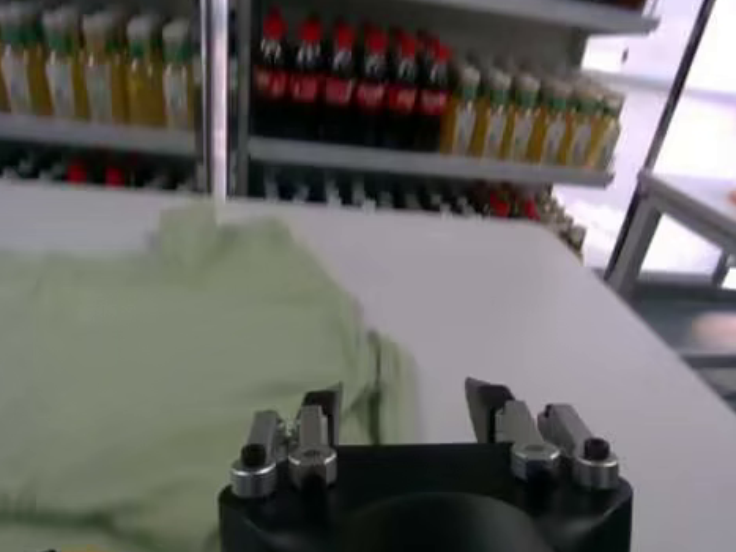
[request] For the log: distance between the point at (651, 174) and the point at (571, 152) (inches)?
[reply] Roughly 7.3 in in a straight line.
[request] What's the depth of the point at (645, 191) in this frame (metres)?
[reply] The camera is 1.153 m from the point at (645, 191).
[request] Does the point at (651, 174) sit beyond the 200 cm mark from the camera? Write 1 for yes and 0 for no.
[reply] 0
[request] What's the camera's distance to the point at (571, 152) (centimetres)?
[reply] Estimated at 122.1 cm.
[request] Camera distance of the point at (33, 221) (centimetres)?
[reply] Looks like 69.3 cm.
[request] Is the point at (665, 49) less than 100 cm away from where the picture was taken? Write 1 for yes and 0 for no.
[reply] 0
